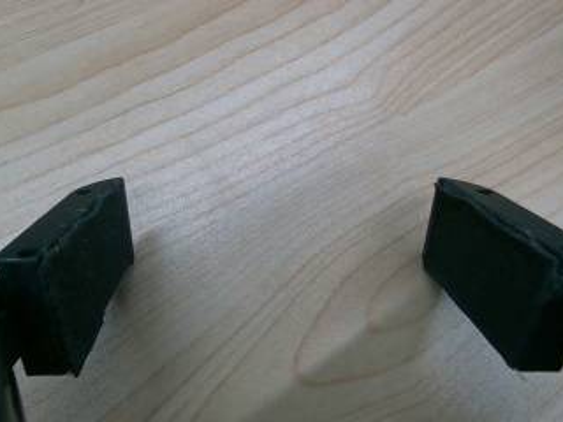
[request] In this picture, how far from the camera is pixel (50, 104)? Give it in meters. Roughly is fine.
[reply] It's roughly 0.12m from the lens.
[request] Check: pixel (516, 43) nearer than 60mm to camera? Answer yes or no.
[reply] no
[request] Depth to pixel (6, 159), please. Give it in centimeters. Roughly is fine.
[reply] I'd estimate 11cm.
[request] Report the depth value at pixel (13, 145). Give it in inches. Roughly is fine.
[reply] It's about 4in away.
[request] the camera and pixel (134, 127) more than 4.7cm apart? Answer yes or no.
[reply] yes
